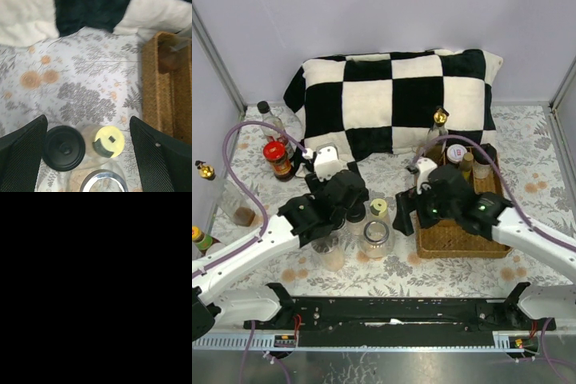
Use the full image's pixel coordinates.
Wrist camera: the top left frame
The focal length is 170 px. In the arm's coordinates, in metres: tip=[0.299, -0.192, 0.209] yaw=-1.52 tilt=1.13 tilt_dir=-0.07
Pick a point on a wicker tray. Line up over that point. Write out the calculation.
Wicker tray: pixel (149, 92)
Where the gripper would land: (73, 127)
Offset right in the image ≈ 0.171 m
Offset up in the image ≈ 0.081 m
Image right, in the arm's axes = (cos(yaw), sin(yaw)) = (cos(-1.52), sin(-1.52)) = (0.051, -0.999)
Image up, in the arm's axes = (-sin(yaw), cos(yaw)) = (0.999, 0.051)
Move = offset right × image right + offset up × image up = 0.171 × (0.051, -0.999) + 0.081 × (0.999, 0.051) = (0.090, -0.167) m
Target = tip + move = (0.299, -0.192) + (0.090, -0.167) = (0.389, -0.359) m
Length of the move = √(0.090² + (-0.167)²) = 0.190 m
Lined up before moving (within 0.02 m)? 0.190 ≥ 0.02, so no
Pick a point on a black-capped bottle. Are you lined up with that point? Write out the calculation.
Black-capped bottle: pixel (63, 148)
Where the gripper would land: (73, 127)
Offset right in the image ≈ -0.011 m
Offset up in the image ≈ -0.028 m
Image right, in the arm's axes = (cos(yaw), sin(yaw)) = (cos(-1.52), sin(-1.52)) = (0.051, -0.999)
Image up, in the arm's axes = (-sin(yaw), cos(yaw)) = (0.999, 0.051)
Move = offset right × image right + offset up × image up = -0.011 × (0.051, -0.999) + (-0.028) × (0.999, 0.051) = (-0.029, 0.010) m
Target = tip + move = (0.299, -0.192) + (-0.029, 0.010) = (0.270, -0.182) m
Length of the move = √((-0.029)² + 0.010²) = 0.031 m
Lined up (within 0.02 m)? 0.031 ≥ 0.02, so no
